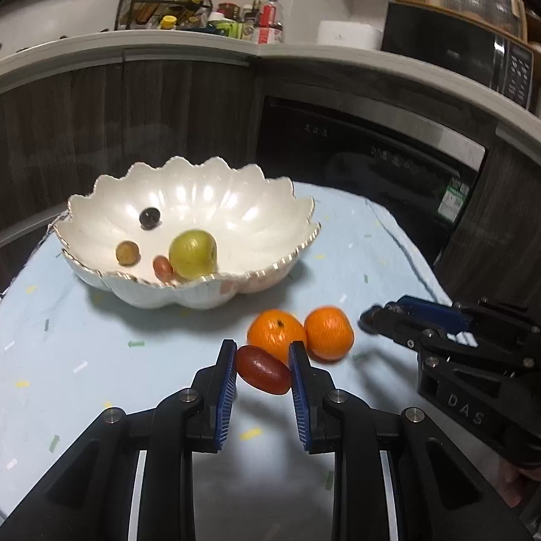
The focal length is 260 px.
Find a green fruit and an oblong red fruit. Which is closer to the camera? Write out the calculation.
Green fruit: at (192, 254), depth ~ 21.8 cm
Oblong red fruit: at (264, 370), depth ~ 10.8 cm
Depths: 10.8 < 21.8
Answer: oblong red fruit
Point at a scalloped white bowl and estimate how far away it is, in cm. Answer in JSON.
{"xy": [265, 200], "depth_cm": 33.3}
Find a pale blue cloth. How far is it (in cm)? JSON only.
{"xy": [98, 345], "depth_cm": 18.1}
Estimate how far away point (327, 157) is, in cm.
55.4
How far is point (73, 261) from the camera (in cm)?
15.3
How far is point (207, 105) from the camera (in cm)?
54.6
